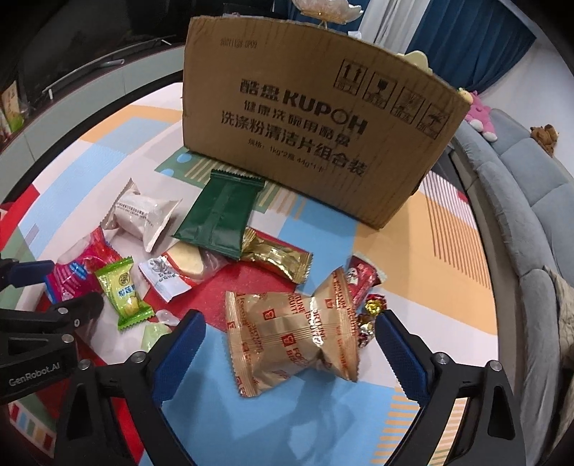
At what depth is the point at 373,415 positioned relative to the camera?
0.391ft

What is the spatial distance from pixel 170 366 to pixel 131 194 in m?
0.141

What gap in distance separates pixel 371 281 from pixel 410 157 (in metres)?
0.101

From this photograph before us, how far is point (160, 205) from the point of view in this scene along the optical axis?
14.6cm

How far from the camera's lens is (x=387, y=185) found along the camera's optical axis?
169 mm

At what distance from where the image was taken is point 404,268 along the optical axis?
0.198 m

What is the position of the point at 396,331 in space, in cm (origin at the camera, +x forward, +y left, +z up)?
(8.8, -4.8, -3.8)

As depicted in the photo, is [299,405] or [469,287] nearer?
[299,405]

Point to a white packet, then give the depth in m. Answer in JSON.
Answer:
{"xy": [143, 214], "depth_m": 0.138}

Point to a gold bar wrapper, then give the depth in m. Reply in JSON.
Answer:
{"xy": [276, 259], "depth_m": 0.161}

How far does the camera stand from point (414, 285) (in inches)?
7.49

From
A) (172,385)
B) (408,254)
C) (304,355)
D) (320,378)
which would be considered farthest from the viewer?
(408,254)

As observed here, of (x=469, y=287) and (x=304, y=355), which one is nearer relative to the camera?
(x=304, y=355)

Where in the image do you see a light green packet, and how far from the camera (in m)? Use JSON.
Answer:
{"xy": [123, 292], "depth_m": 0.115}

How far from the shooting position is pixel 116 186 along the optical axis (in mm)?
174

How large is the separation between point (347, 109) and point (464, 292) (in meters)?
0.241

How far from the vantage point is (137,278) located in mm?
136

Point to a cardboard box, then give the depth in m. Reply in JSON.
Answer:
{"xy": [316, 118], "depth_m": 0.147}

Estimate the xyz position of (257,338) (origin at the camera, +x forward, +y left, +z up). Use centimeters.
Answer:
(11.4, 1.8, -5.0)

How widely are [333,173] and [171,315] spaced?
16.7cm

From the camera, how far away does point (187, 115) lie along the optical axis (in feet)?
0.577

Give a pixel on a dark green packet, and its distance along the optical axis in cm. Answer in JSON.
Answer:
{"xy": [222, 214], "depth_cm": 16.5}

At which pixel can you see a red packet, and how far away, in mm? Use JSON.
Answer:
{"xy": [362, 280], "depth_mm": 157}
